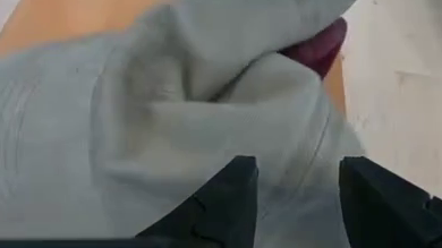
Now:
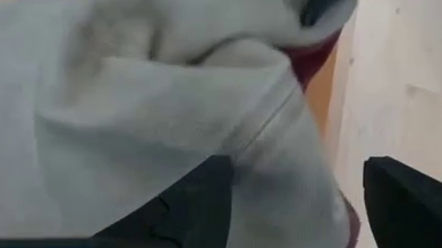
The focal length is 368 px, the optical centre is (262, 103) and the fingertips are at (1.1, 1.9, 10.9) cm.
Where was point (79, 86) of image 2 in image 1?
[138, 137]
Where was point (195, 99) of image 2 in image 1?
[248, 135]
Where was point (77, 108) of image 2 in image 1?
[140, 158]
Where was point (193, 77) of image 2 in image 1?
[241, 113]
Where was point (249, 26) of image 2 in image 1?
[270, 43]
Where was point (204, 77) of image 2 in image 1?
[251, 112]
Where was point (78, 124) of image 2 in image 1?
[147, 175]
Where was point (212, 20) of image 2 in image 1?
[236, 46]
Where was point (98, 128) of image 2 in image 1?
[165, 177]
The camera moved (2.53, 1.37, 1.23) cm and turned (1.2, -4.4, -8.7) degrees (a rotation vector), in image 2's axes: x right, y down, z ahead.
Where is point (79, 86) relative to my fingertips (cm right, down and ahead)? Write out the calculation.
Match in image 1: (138, 137)
Lens distortion: small
With the camera's turn undone = (138, 137) rotated by (-1.2, 4.4, 8.7) degrees = (164, 127)
Parallax in x = 164 − 79 = 85 px
Pixels from centre = 164 − 262 = -98 px
Depth = (focal length × move right − pixels from centre × move ahead) ÷ parallax = (368 × 2.53 − (-98) × 1.23) ÷ 85 = (931.04 − (-120.54)) ÷ 85 = 1051.58 ÷ 85 = 12.4 cm
Right of the camera = (x − centre x) × depth ÷ focal length = (79 − 262) × 12.4 ÷ 368 = -6.2 cm
Down from the camera = (y − centre y) × depth ÷ focal length = (86 − 103) × 12.4 ÷ 368 = -0.6 cm
Offset = (right, down, depth) − fingertips = (-6.2, -0.6, 12.4) − (1.1, 1.9, 10.9) = (-7.3, -2.5, 1.5) cm
Is that point where the fingertips would close? no
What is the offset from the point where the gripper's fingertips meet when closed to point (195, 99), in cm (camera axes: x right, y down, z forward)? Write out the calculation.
Match in image 1: (248, 135)
Lens distortion: small
With the camera's turn undone = (248, 135) rotated by (-1.2, 4.4, 8.7) degrees = (271, 142)
Parallax in x = 271 − 195 = 76 px
Pixels from centre = 271 − 262 = 9 px
Depth = (focal length × move right − pixels from centre × move ahead) ÷ parallax = (368 × 2.53 − 9 × 1.23) ÷ 76 = (931.04 − 11.07) ÷ 76 = 919.97 ÷ 76 = 12.1 cm
Right of the camera = (x − centre x) × depth ÷ focal length = (195 − 262) × 12.1 ÷ 368 = -2.2 cm
Down from the camera = (y − centre y) × depth ÷ focal length = (99 − 103) × 12.1 ÷ 368 = -0.1 cm
Offset = (right, down, depth) − fingertips = (-2.2, -0.1, 12.1) − (1.1, 1.9, 10.9) = (-3.3, -2.0, 1.2) cm
Is that point where the fingertips would close? no
